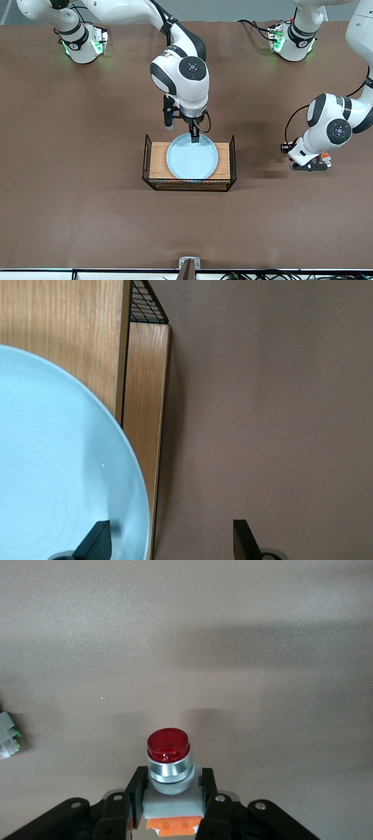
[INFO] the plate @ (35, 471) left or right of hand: Left
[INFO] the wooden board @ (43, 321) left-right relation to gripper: Left
